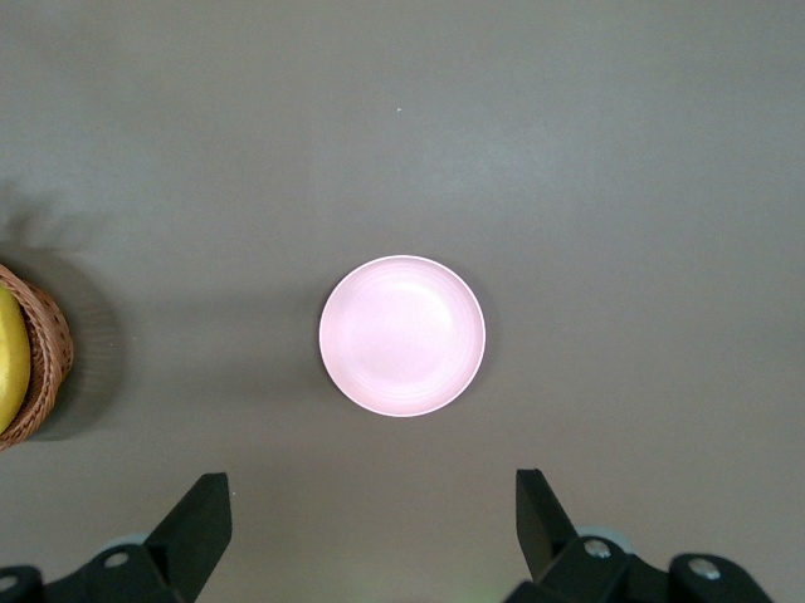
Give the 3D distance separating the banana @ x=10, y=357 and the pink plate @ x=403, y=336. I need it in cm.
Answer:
45.0 cm
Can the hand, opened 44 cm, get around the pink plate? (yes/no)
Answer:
yes
